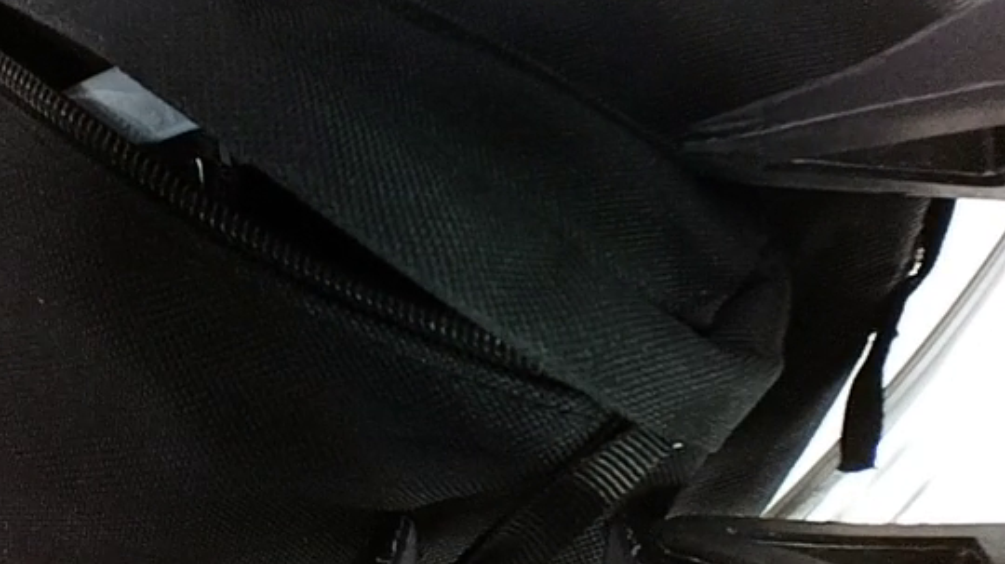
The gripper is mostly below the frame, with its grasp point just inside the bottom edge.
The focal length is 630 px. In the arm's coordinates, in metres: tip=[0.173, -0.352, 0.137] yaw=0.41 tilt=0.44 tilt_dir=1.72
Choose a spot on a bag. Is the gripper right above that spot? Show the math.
Bag: at (360, 313)
Going straight down, the gripper lands at: (522, 538)
Offset right in the image: about -0.024 m
Offset up in the image: about 0.038 m
Image right, in the arm's axes = (cos(yaw), sin(yaw)) = (cos(0.41), sin(0.41)) = (0.917, 0.399)
Image up, in the arm's axes = (-sin(yaw), cos(yaw)) = (-0.399, 0.917)
Move = offset right * image right + offset up * image up = -0.024 * (0.917, 0.399) + 0.038 * (-0.399, 0.917) = (-0.037, 0.025) m
Goal = tip + move = (0.173, -0.352) + (-0.037, 0.025) = (0.136, -0.327) m
Length of the move = sqrt((-0.037)^2 + 0.025^2) = 0.045 m
Lined up (within 0.02 m)? 0.045 >= 0.02, so no
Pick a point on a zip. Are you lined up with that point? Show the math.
Zip: at (438, 326)
Going straight down, the gripper lands at: (522, 538)
Offset right in the image: about -0.013 m
Offset up in the image: about 0.036 m
Image right, in the arm's axes = (cos(yaw), sin(yaw)) = (cos(0.41), sin(0.41)) = (0.917, 0.399)
Image up, in the arm's axes = (-sin(yaw), cos(yaw)) = (-0.399, 0.917)
Move = offset right * image right + offset up * image up = -0.013 * (0.917, 0.399) + 0.036 * (-0.399, 0.917) = (-0.026, 0.028) m
Goal = tip + move = (0.173, -0.352) + (-0.026, 0.028) = (0.147, -0.324) m
Length of the move = sqrt((-0.026)^2 + 0.028^2) = 0.038 m
Lined up (within 0.02 m)? 0.038 >= 0.02, so no
